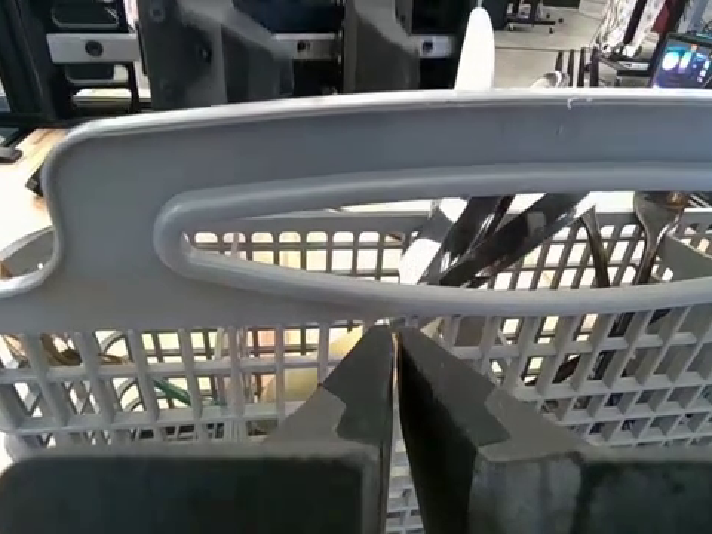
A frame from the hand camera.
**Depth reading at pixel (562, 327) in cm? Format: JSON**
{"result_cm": 13.2}

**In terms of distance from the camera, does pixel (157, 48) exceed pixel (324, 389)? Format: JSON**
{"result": true}

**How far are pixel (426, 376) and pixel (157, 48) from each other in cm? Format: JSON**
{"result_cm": 16.0}

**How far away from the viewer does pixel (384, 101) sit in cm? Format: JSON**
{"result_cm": 8.5}

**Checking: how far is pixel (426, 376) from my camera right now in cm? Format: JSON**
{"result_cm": 7.9}

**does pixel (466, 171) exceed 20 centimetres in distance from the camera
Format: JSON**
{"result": false}

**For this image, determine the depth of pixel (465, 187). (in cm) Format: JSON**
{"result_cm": 9.5}

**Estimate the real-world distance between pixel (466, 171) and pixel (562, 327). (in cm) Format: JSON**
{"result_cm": 6.3}

